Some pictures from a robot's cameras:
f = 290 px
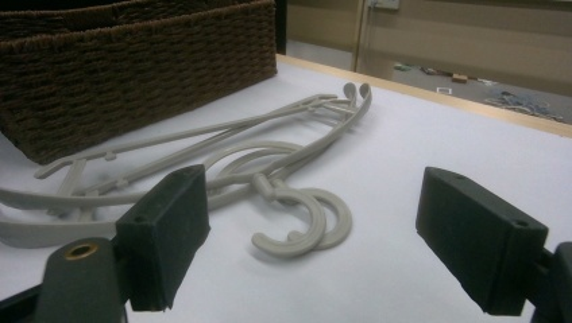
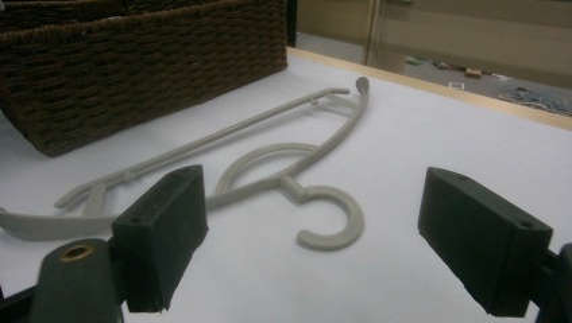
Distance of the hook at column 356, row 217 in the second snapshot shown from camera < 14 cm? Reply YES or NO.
NO

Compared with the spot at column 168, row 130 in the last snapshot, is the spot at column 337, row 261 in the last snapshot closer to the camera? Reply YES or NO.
YES

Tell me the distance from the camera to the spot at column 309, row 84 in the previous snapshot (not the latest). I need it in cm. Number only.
49.6

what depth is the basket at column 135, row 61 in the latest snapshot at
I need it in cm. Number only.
33.3

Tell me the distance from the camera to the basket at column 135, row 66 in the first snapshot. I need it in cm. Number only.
34.4

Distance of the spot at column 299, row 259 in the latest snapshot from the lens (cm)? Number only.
20.8

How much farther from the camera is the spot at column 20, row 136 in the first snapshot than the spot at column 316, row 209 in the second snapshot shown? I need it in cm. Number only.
4.7

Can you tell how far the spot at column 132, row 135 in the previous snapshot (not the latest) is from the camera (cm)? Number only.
36.5

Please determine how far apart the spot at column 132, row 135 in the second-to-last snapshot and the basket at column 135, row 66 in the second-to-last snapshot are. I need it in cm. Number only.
8.3

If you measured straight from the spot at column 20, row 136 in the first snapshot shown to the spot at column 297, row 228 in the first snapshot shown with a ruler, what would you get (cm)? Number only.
29.3

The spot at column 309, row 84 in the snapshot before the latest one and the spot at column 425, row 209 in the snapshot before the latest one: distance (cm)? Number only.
42.5

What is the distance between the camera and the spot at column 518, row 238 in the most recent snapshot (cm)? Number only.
6.5

